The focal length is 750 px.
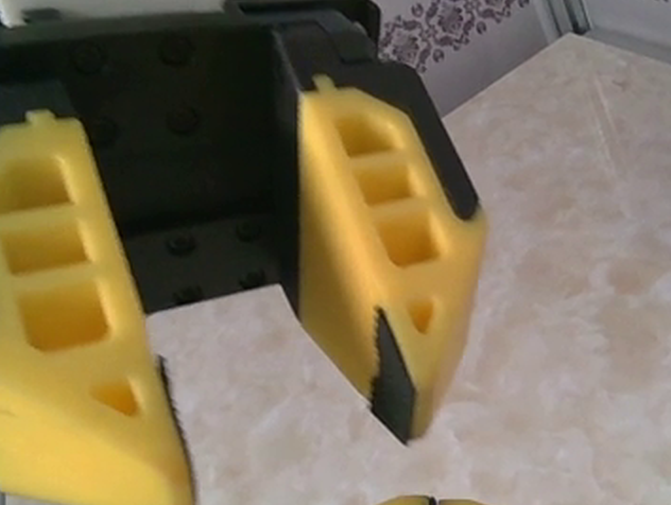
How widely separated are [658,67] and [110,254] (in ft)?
2.182

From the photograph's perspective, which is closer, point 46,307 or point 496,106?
point 46,307

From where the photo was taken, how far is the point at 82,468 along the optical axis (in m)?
0.106

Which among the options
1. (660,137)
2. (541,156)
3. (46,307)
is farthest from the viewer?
(541,156)

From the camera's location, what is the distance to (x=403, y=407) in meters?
0.120

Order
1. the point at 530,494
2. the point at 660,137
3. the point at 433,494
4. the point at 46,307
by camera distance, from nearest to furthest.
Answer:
the point at 46,307 → the point at 530,494 → the point at 433,494 → the point at 660,137

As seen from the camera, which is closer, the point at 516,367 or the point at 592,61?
the point at 516,367

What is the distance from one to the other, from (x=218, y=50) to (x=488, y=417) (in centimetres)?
37.2

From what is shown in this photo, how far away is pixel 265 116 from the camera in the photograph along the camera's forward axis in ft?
0.531

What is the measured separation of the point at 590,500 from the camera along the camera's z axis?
0.390 m

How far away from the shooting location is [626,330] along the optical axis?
18.19 inches

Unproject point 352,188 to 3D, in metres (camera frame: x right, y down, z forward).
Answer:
(0.003, -0.011, 0.130)

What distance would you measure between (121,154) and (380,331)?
68 mm

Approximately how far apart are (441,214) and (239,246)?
0.063m

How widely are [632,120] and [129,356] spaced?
1.992ft

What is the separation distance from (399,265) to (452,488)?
34.8cm

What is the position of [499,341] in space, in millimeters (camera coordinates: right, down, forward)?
(116, 62, 512)

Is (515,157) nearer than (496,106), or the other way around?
(515,157)

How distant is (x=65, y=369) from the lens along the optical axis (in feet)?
0.343

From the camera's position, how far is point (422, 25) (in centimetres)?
79.9

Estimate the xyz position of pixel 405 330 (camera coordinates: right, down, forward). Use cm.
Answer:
(1.1, 1.2, 11.7)

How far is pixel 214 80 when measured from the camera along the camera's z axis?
0.500 feet

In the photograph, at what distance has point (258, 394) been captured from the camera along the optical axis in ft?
1.977
